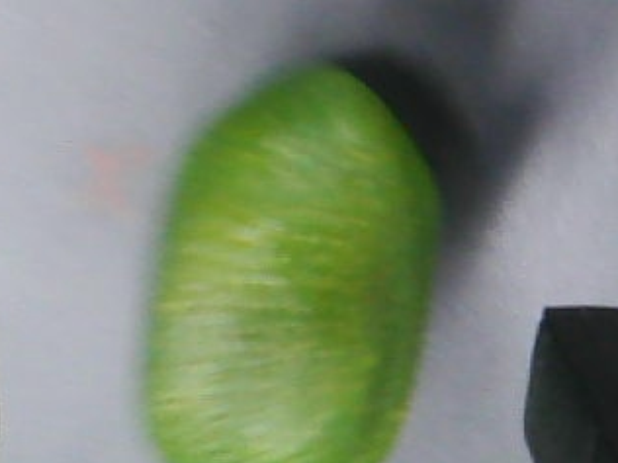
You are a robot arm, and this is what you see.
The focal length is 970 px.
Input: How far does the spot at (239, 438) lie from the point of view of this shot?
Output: About 5.9 in
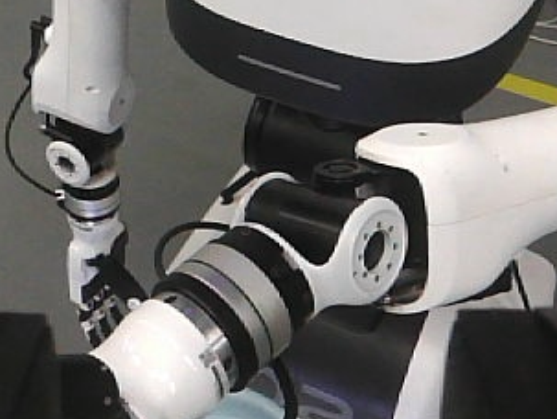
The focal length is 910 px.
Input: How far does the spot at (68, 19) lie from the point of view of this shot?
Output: About 30.5 in
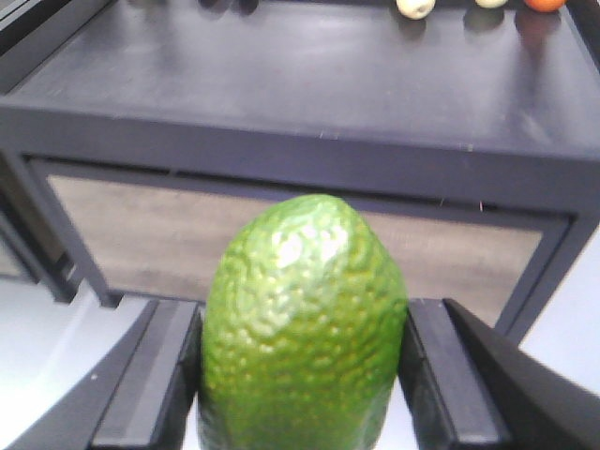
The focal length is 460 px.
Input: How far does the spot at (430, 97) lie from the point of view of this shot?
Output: About 32.1 in
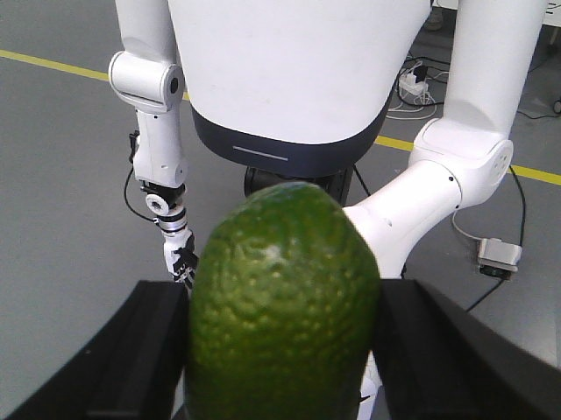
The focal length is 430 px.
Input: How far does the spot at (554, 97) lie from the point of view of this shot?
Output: About 79.2 in
